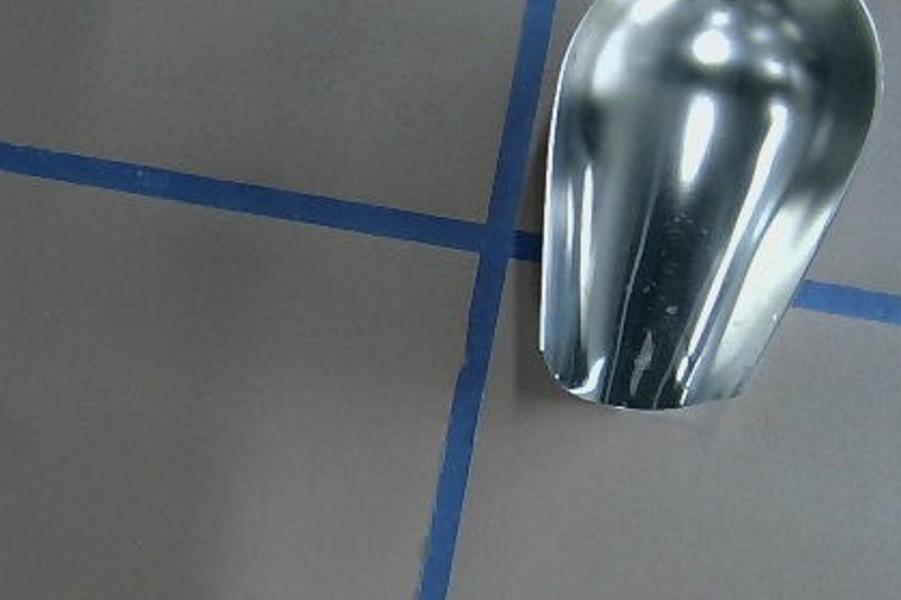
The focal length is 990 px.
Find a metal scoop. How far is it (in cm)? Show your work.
Pixel: (704, 160)
Edge pixels: (551, 120), (847, 186)
Apparent size = √((847 − 551)² + (186 − 120)²) = 303 px
Real size ≈ 9.4 cm
Distance = focal length × real size ÷ apparent size = 990 × 9.4 ÷ 303 = 30.7 cm
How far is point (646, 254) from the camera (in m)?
0.320
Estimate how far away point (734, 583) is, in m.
0.349
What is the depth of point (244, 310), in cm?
34.8
